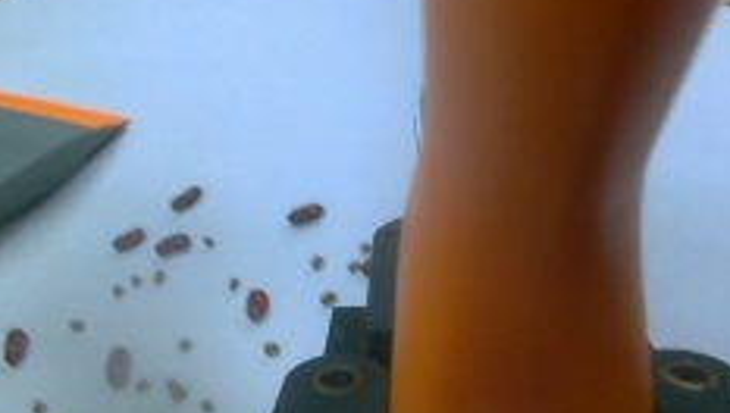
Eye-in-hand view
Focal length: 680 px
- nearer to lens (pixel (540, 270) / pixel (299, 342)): pixel (540, 270)
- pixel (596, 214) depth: 6.9 cm
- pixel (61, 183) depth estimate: 37.3 cm
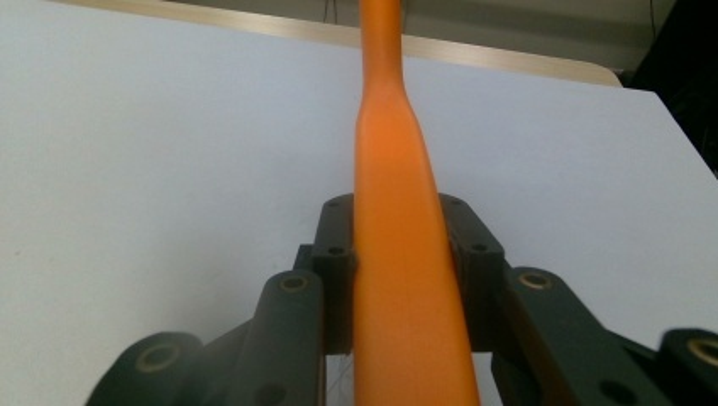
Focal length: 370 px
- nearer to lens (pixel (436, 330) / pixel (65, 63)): pixel (436, 330)
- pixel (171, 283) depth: 15.1 cm
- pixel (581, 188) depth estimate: 20.6 cm
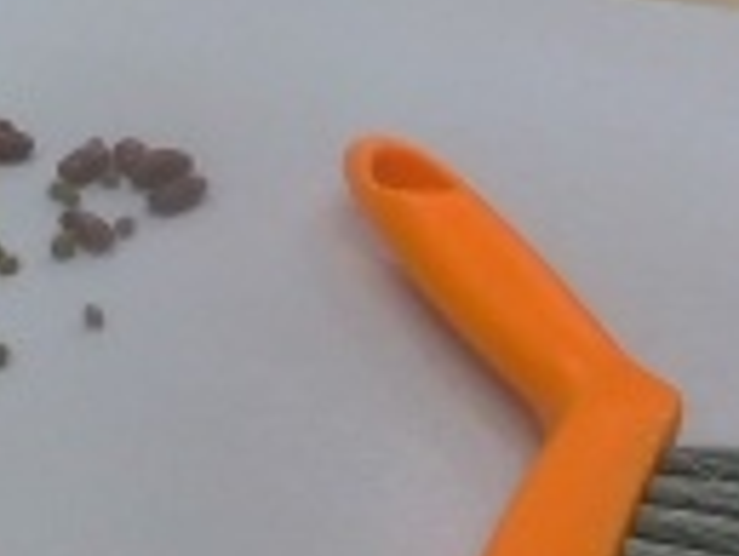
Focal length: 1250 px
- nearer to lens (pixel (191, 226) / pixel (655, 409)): pixel (655, 409)
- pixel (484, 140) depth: 32.7 cm
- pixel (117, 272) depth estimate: 25.5 cm
